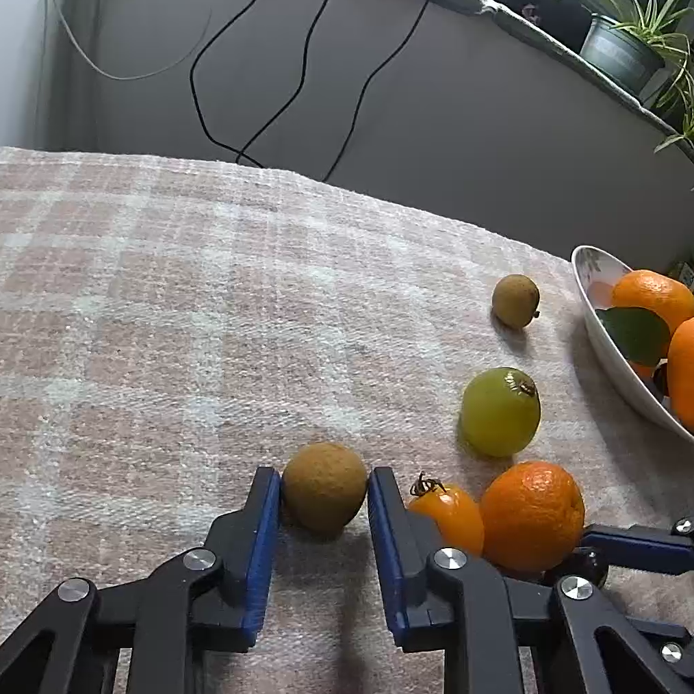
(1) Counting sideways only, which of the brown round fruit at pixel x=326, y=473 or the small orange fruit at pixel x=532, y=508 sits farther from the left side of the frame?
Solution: the small orange fruit
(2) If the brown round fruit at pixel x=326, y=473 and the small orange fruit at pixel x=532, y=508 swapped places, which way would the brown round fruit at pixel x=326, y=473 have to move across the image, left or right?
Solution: right
